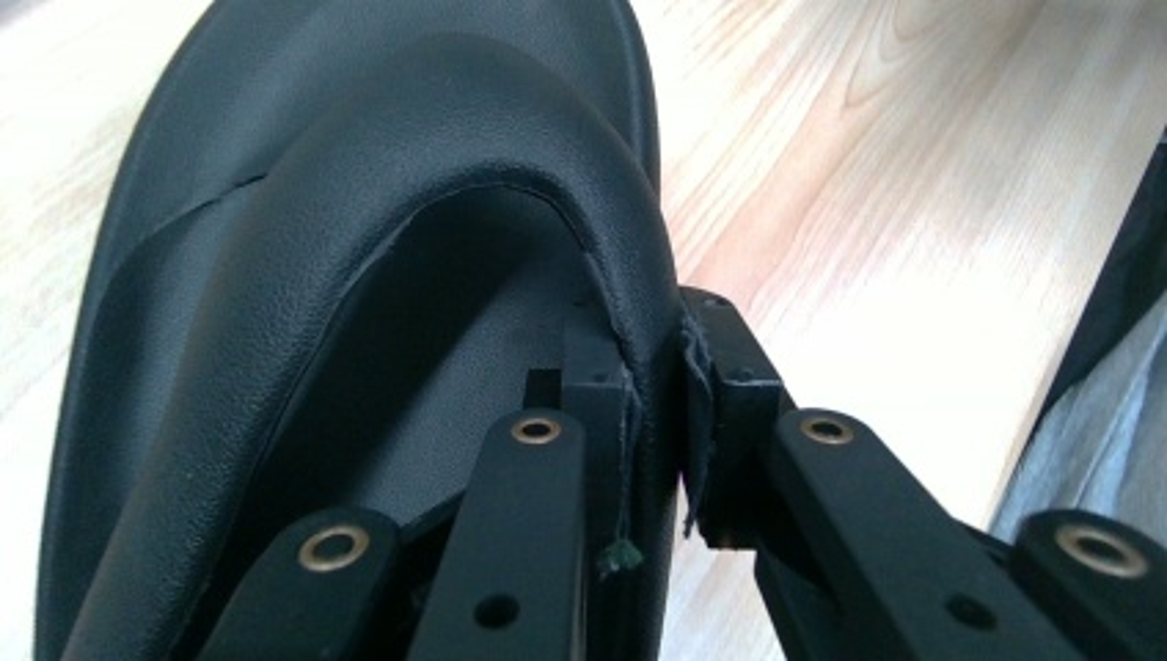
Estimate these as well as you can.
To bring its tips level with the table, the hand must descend 66 millimeters.
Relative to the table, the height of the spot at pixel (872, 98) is 0 millimeters.
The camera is 171 millimeters above the table.
